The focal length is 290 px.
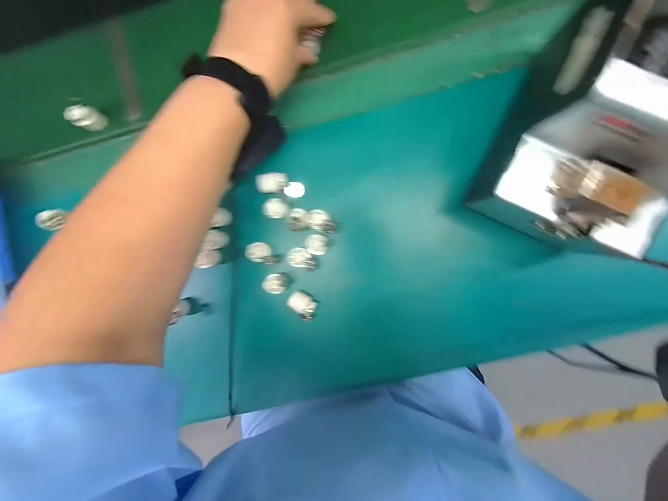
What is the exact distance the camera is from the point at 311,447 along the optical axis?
0.699 feet

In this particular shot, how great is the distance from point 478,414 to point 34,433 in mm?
466

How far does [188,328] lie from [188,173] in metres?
0.20

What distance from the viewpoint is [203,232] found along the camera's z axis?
244 millimetres

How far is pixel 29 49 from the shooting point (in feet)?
3.70

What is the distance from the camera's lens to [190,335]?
33.0cm

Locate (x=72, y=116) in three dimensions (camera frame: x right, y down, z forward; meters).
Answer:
(-0.295, -0.151, 0.322)

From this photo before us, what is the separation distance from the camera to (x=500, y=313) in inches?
15.72

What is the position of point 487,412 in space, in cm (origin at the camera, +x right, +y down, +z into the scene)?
(21.9, 23.2, 40.9)

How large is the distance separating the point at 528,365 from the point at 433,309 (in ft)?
0.81

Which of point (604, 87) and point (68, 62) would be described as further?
point (68, 62)

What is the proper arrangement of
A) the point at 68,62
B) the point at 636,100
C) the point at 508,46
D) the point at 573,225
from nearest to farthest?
the point at 636,100 → the point at 573,225 → the point at 508,46 → the point at 68,62

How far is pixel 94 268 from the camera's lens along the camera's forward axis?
0.18 metres

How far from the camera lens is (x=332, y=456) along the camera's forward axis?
0.20m

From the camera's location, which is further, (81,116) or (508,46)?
(81,116)

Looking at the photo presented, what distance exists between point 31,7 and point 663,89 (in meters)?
1.81

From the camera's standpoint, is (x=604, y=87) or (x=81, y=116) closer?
(x=604, y=87)

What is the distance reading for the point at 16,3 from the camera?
1039 millimetres

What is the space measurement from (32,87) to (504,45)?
5.495 feet

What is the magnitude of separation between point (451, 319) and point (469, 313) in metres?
0.03

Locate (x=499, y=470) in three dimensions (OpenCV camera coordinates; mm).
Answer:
(116, 154, 200)

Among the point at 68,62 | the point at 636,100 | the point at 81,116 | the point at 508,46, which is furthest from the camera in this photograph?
the point at 68,62

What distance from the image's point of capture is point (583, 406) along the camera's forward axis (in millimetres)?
450
